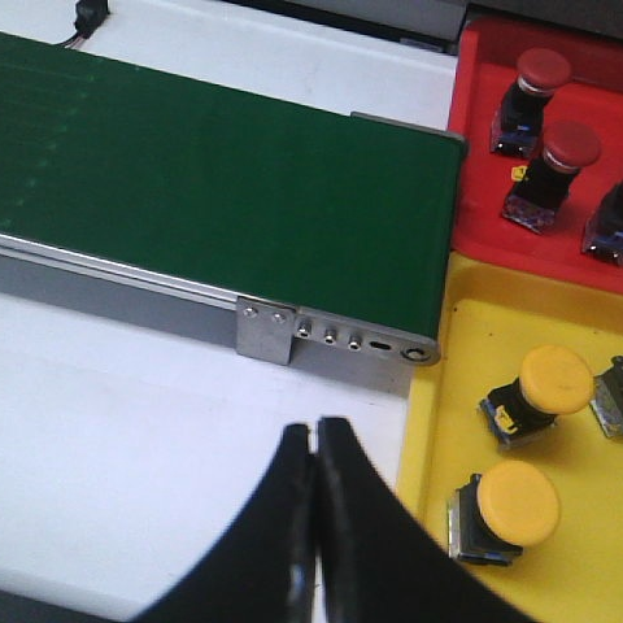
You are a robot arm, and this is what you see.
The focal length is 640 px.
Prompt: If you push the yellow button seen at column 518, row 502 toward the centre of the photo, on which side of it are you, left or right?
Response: right

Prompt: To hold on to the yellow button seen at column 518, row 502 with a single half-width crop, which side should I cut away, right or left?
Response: left

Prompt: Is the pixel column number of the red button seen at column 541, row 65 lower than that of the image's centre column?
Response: no

